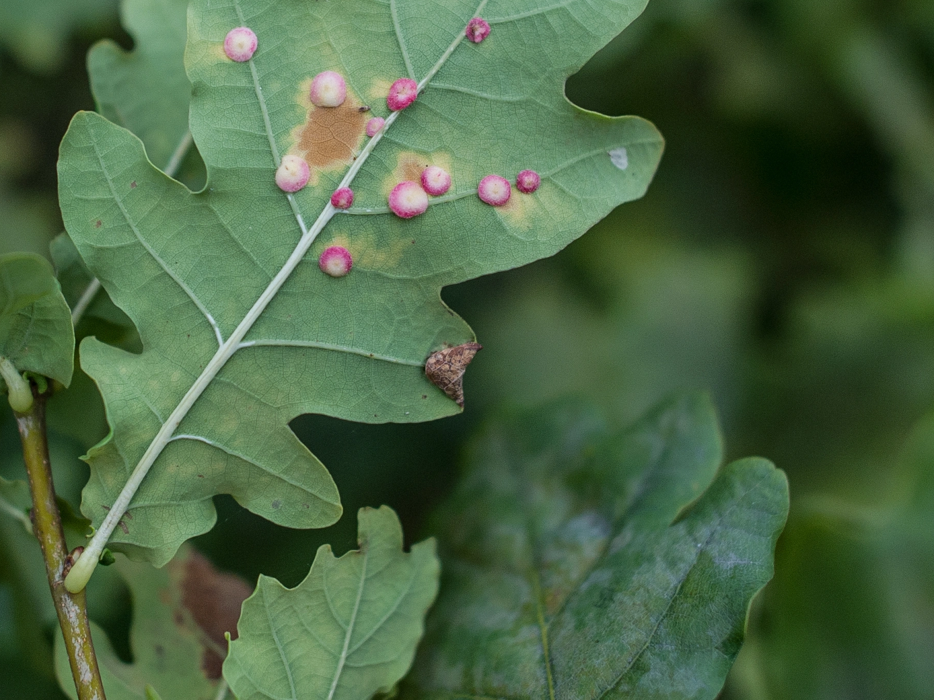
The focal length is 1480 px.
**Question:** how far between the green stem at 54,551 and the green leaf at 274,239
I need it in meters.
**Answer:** 0.047 m

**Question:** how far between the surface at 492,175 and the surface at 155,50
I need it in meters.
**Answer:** 0.052 m

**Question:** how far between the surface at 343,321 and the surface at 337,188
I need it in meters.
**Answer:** 0.017 m

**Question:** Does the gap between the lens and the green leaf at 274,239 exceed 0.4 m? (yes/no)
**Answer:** No

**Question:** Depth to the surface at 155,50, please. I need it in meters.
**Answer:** 0.206 m

